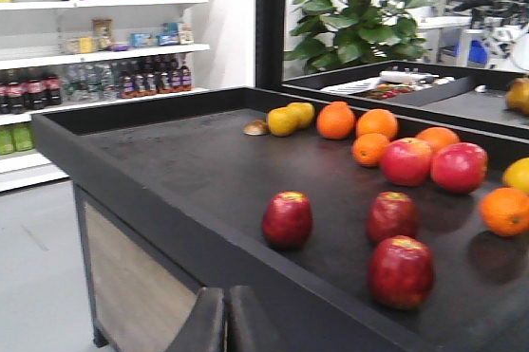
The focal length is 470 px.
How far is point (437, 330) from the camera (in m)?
0.526
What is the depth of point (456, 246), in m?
0.700
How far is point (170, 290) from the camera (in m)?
0.939
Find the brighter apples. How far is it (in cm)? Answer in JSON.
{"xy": [457, 169], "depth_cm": 83.7}
